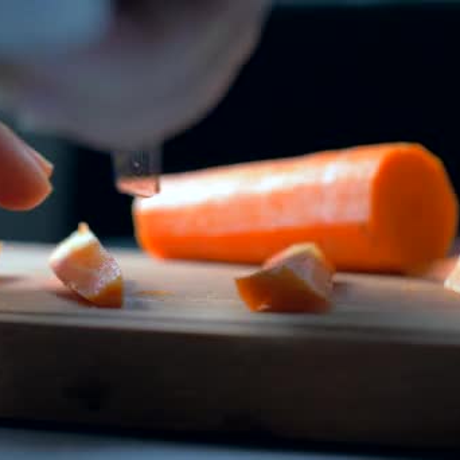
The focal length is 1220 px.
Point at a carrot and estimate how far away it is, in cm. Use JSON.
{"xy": [308, 207], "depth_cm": 32.7}
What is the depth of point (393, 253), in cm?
31.1
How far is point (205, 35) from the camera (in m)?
0.170
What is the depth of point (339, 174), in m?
0.321
